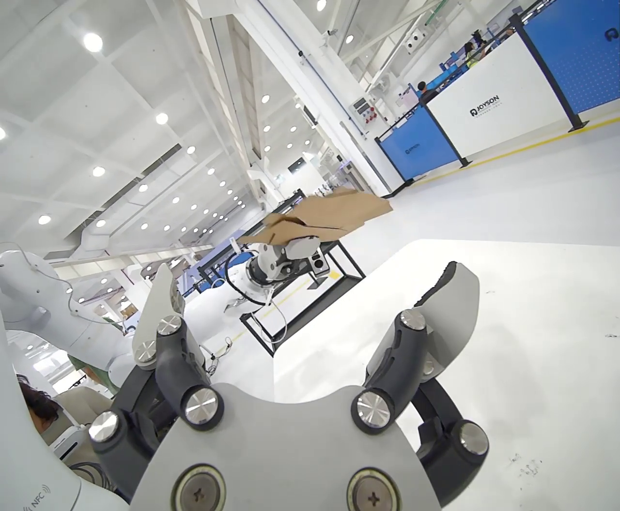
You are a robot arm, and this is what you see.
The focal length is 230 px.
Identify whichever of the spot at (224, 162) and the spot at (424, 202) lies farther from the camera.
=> The spot at (224, 162).
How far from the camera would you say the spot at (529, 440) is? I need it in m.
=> 0.19 metres.
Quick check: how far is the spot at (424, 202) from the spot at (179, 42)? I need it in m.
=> 4.15 metres.
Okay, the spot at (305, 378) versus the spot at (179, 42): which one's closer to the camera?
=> The spot at (305, 378).
